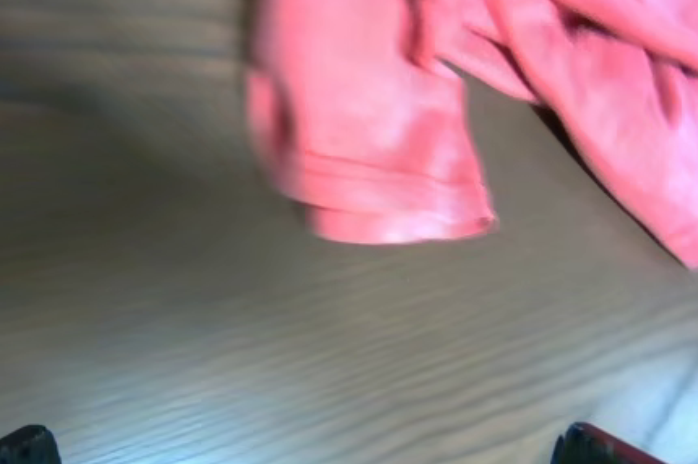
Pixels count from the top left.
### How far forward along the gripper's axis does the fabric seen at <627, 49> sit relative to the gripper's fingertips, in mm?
204 millimetres ahead.

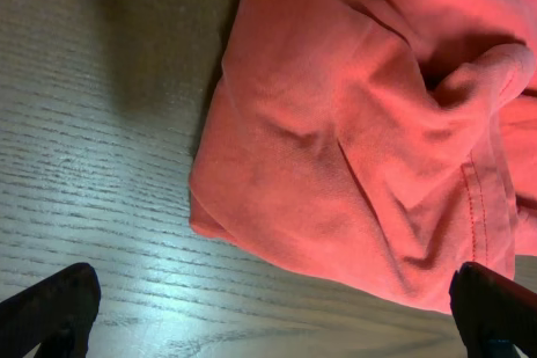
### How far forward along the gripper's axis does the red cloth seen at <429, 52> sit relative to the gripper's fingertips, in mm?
125 millimetres ahead.

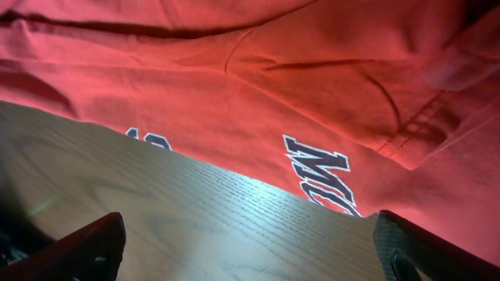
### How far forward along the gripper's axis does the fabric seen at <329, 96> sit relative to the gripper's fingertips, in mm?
76 millimetres ahead.

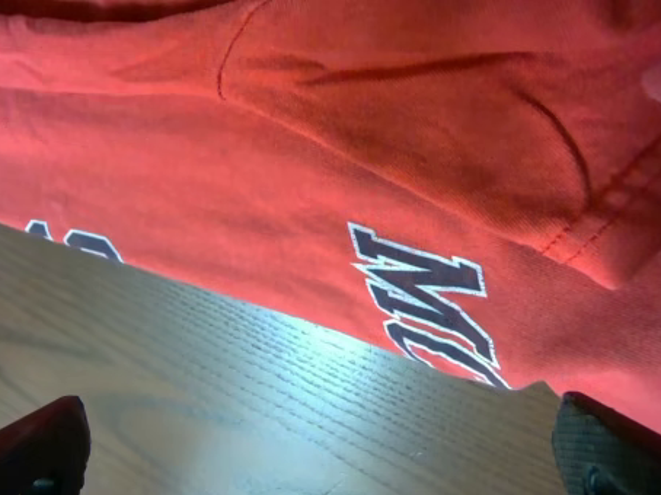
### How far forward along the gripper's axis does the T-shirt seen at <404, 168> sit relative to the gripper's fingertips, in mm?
63 millimetres ahead.

